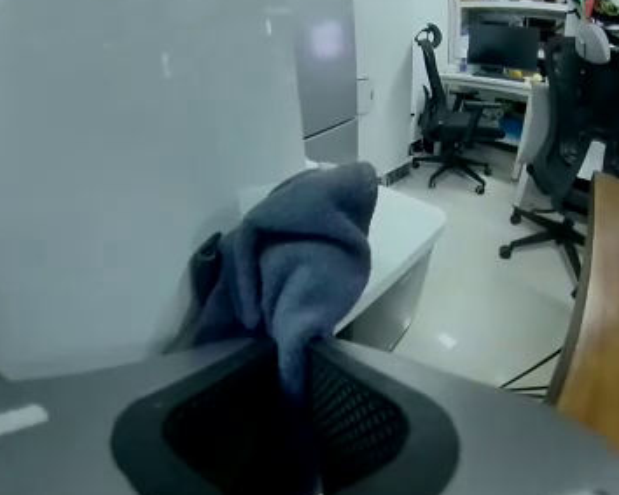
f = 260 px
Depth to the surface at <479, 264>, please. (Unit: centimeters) 120.3
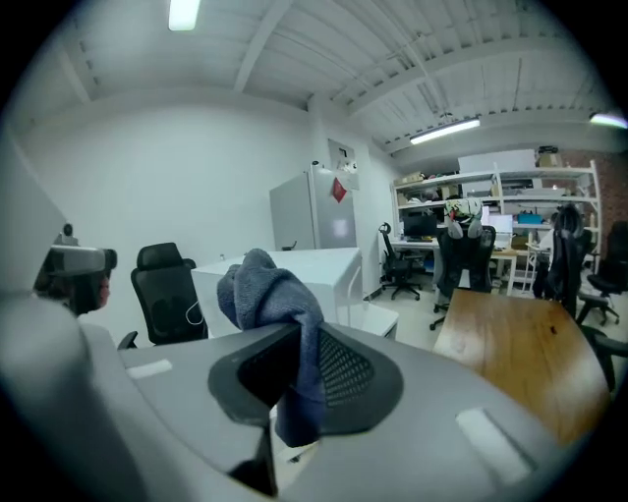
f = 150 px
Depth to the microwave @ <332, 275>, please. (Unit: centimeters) 23.1
